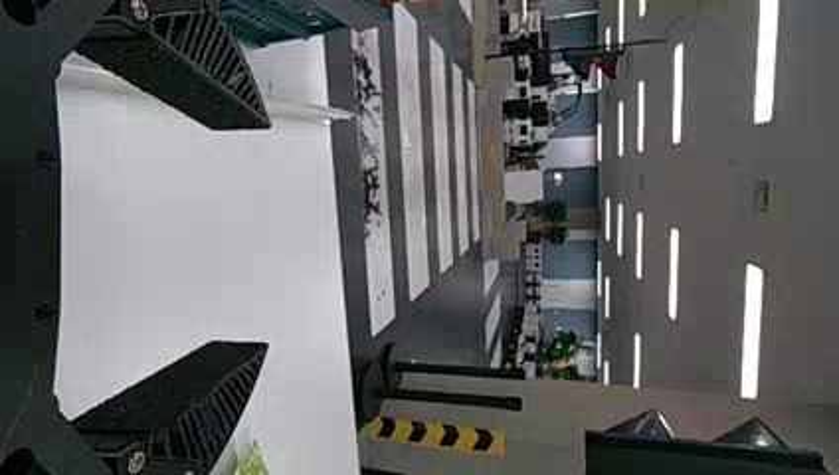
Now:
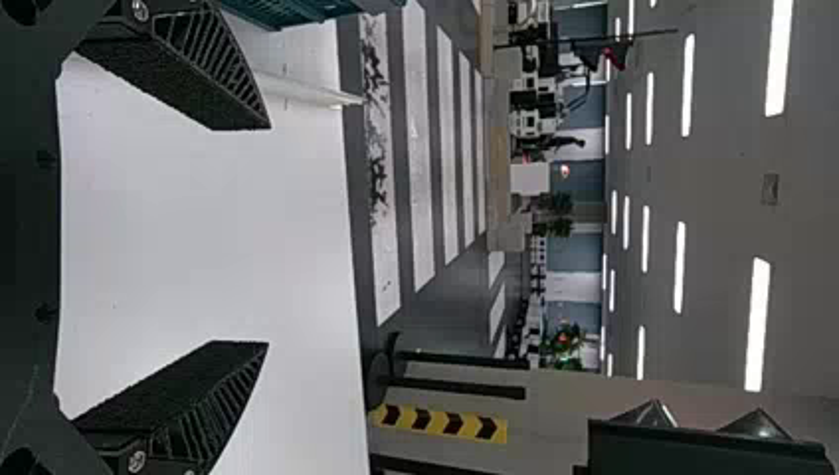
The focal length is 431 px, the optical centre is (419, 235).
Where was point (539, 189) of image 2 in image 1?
[533, 196]
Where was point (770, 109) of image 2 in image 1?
[759, 117]
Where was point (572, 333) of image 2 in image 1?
[569, 340]
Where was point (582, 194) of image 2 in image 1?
[576, 202]
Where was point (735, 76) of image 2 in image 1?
[724, 84]
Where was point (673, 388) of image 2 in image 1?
[670, 397]
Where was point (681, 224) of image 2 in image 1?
[674, 231]
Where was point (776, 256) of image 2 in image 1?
[769, 262]
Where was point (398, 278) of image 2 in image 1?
[393, 287]
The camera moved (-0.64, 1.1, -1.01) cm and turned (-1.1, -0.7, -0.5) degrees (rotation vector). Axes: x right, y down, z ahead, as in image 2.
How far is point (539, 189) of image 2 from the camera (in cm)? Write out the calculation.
In image 1: (533, 196)
Lens distortion: small
Without the rotation = (533, 196) rotated by (1.1, 0.7, 0.5) degrees = (539, 189)
Parallax in x = 539 − 539 = 0 px, too small to triangulate
Depth by eye ≈ 877.6 cm
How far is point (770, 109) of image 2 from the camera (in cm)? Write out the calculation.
In image 1: (759, 117)
Lens distortion: small
Without the rotation = (759, 117) rotated by (1.1, 0.7, 0.5) degrees = (771, 110)
Parallax in x = 771 − 770 = 1 px, too small to triangulate
Depth by eye ≈ 336.7 cm
